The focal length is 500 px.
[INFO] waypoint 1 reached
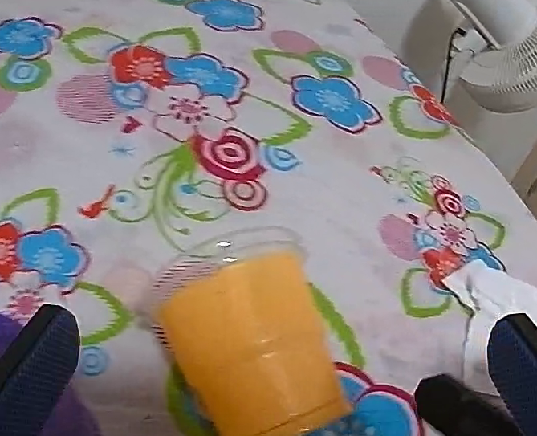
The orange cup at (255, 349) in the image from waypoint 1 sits 0.18 m from the camera.
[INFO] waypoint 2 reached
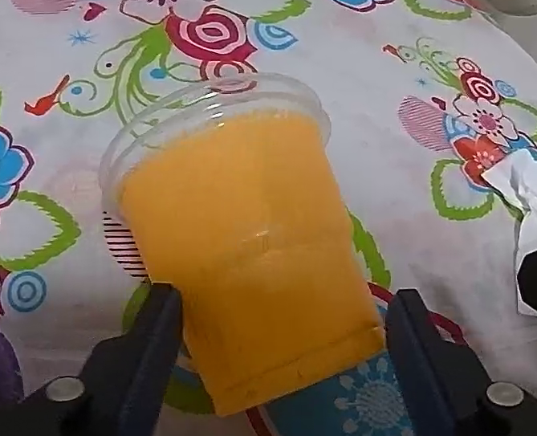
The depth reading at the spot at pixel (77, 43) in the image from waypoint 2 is 0.24 m.
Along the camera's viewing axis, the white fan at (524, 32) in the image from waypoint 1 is 0.71 m out.
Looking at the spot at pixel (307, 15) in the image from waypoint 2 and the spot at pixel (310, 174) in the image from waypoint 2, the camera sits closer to the spot at pixel (310, 174) in the image from waypoint 2.
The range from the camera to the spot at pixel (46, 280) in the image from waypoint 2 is 0.17 m.
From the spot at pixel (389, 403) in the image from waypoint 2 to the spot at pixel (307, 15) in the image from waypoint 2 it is 0.23 m.
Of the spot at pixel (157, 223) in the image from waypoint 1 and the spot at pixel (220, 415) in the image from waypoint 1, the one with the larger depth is the spot at pixel (157, 223) in the image from waypoint 1.
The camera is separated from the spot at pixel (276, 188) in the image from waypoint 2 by 0.12 m.
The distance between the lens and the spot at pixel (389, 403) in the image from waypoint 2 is 0.16 m.
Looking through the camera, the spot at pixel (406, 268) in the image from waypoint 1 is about 0.30 m away.
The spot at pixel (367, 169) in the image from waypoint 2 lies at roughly 0.22 m from the camera.
